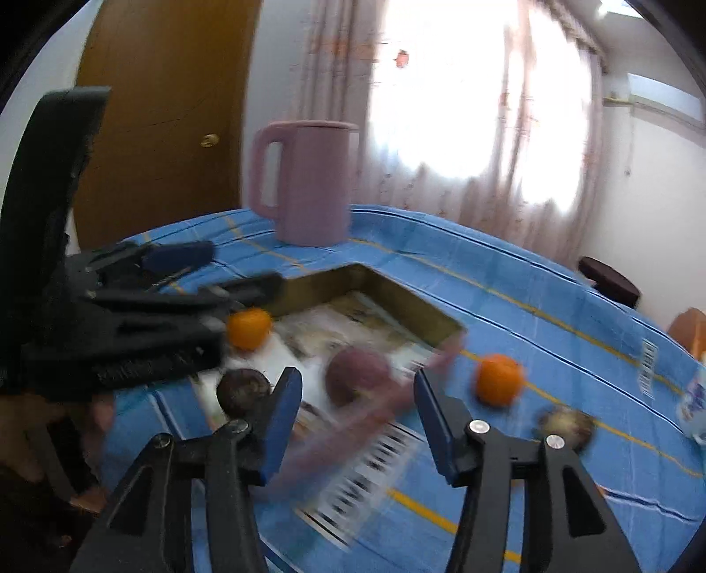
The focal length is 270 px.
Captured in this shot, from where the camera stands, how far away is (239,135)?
0.855 meters

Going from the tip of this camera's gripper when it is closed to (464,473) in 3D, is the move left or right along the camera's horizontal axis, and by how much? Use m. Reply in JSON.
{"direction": "right", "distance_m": 0.028}

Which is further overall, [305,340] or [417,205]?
[417,205]

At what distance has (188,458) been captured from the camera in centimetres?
5.8

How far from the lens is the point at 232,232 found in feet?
1.454

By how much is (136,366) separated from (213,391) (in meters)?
0.123

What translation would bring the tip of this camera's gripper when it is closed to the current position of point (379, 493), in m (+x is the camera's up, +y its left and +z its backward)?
(-0.078, -0.013, -0.004)

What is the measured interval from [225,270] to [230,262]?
0.025 m

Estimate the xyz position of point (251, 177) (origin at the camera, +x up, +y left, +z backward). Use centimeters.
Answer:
(19.8, 16.3, -36.9)

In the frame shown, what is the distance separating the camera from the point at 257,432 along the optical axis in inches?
2.89

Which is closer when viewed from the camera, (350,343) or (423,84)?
(350,343)

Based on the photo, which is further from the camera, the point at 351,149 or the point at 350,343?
the point at 351,149

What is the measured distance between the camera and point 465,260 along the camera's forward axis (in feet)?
1.320

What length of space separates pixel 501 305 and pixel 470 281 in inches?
2.54

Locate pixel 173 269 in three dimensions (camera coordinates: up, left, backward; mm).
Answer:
(23, 126, -155)

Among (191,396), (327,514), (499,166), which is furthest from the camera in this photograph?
(499,166)

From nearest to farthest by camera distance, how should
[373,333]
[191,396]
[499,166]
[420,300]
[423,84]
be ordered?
[191,396] → [420,300] → [373,333] → [423,84] → [499,166]

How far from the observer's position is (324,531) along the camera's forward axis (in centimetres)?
10.9

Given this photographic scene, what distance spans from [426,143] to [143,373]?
1.296 meters

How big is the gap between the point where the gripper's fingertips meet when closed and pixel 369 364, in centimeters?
3.7

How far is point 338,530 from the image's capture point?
11.0 centimetres

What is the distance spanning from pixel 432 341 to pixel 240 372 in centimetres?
17.0

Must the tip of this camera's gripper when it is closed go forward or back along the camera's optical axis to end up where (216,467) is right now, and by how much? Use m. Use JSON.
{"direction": "back", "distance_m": 0.073}

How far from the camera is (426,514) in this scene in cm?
12.1

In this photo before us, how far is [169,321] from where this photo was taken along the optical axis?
80 millimetres

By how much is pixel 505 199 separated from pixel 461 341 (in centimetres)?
145.6

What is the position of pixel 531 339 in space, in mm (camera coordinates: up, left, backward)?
(-44, -213, -278)
